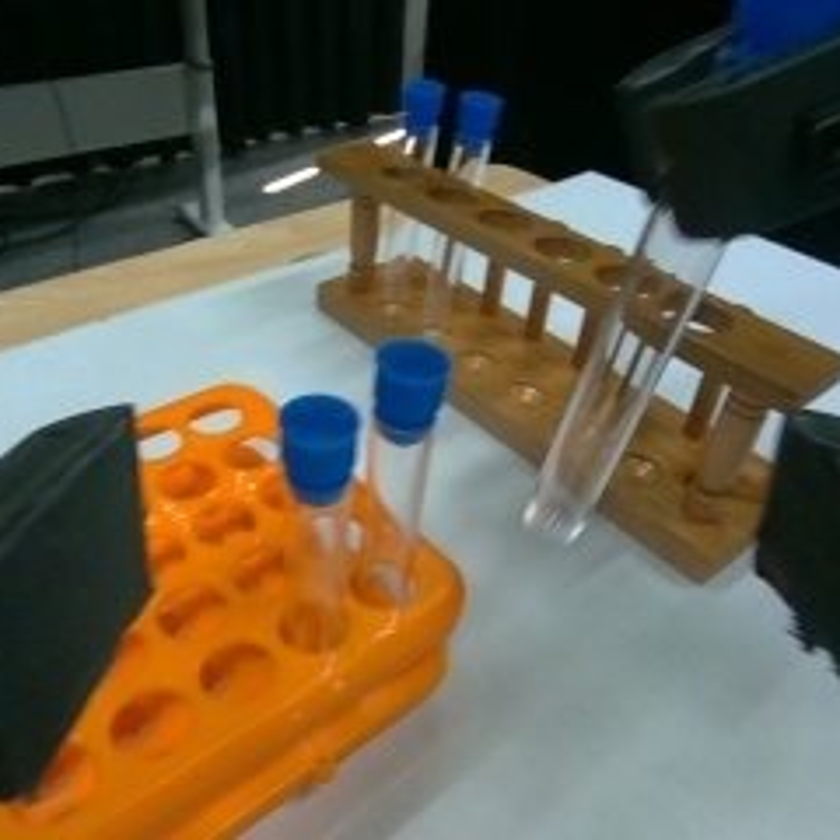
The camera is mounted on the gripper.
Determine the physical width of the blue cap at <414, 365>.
1.4 centimeters
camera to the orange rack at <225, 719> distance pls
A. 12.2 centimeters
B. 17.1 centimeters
B
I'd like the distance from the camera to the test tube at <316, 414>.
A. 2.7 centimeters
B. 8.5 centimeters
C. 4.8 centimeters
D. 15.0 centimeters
D
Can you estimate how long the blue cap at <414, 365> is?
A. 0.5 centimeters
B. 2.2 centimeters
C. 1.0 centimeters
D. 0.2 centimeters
B
